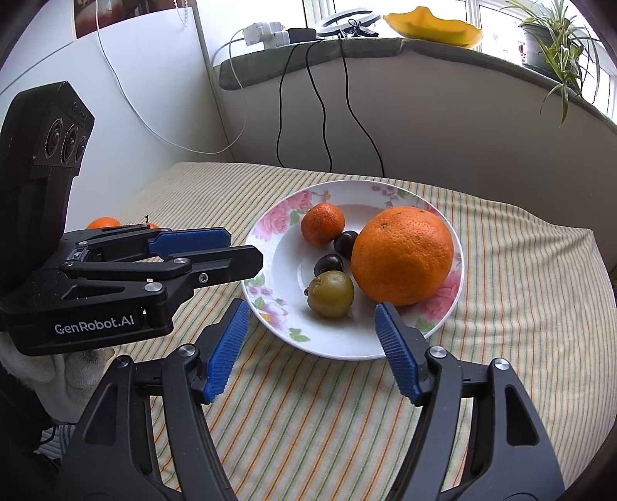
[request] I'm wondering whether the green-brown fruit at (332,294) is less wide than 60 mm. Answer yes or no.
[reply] Yes
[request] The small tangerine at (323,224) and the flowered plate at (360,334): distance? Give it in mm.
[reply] 93 mm
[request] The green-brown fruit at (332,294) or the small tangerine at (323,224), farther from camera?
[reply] The small tangerine
